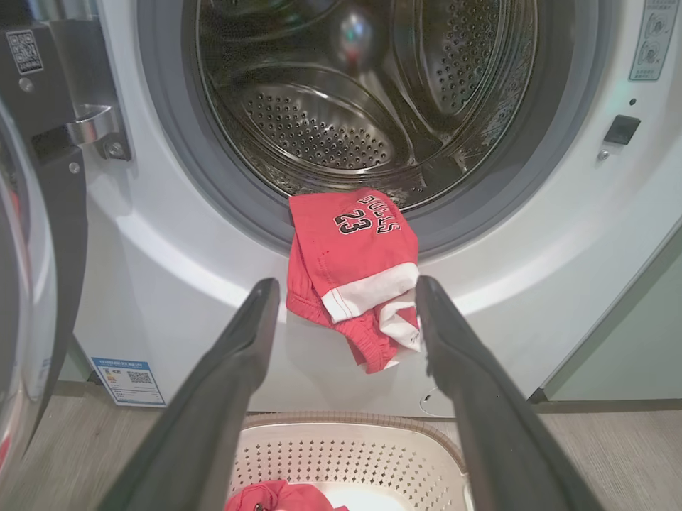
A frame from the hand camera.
the point at x=553, y=352 distance from lens: 43.8 cm
the drum at x=359, y=92 distance from viewpoint: 61.7 cm
the hanging garment at x=352, y=270 depth from viewpoint: 31.8 cm
range to the point at x=345, y=487: 47.1 cm
camera distance the point at x=649, y=407 minus the point at x=45, y=159: 43.0 cm
